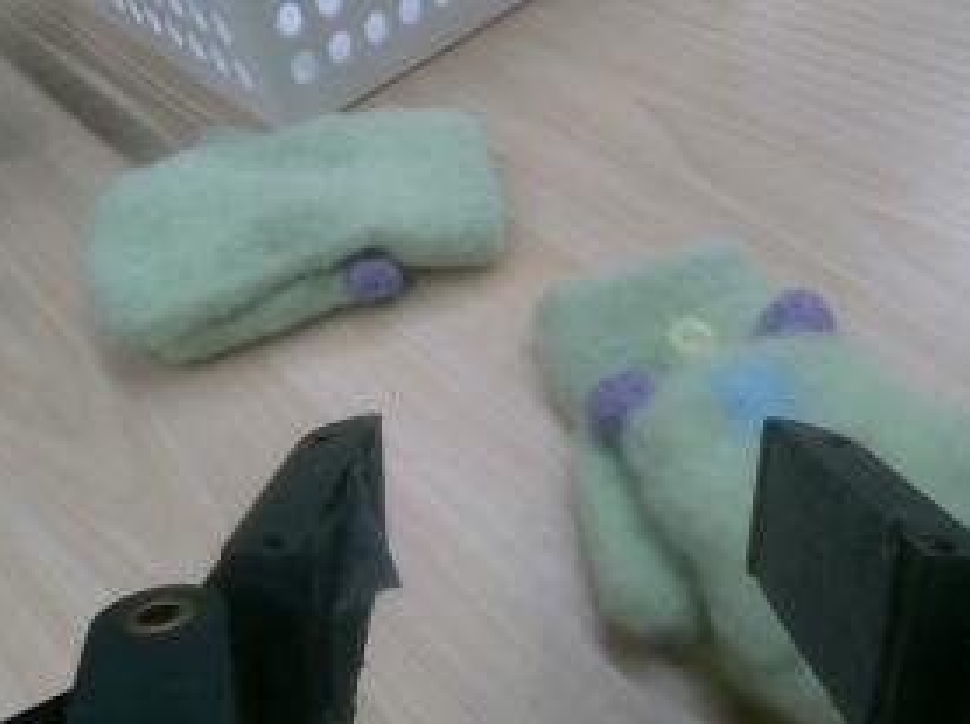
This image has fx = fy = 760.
Q: What is the real-world size of the green mitten at <271, 229> at its longest? (in cm) Return JSON.
A: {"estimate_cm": 11.1}
Q: What's the distance between the basket at <295, 57> and the green mitten at <271, 229>? (in cm) Return JSON.
A: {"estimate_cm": 7.7}
Q: Depth of the green mitten at <271, 229> from the viewer? (in cm) Return JSON.
A: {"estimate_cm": 19.7}
